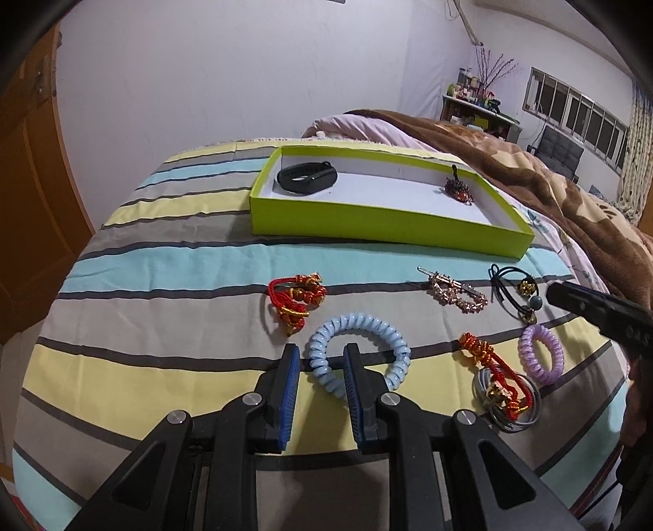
Estimate the distance between the camera and the surface at (251,429). Use cm. 6.7 centimeters
What is the direct line distance between the surface at (358,383) and the surface at (298,268)? Use cm. 10.7 centimeters
In this picture, how far from the camera is the surface at (298,268)? Use cm. 17.8 centimeters
Give me the depth of the surface at (136,218). Use cm. 21.5 centimeters
How far is the surface at (370,476) from where the picture was taken? Use cm. 9.0 centimeters
For this image, determine the depth of the surface at (304,423). Use cm. 10.8 centimeters
Less than 4.1 centimeters from the camera: is that where the surface at (358,383) is? Reply YES or NO. NO
Camera distance of the surface at (164,226)? Use cm. 20.5 centimeters
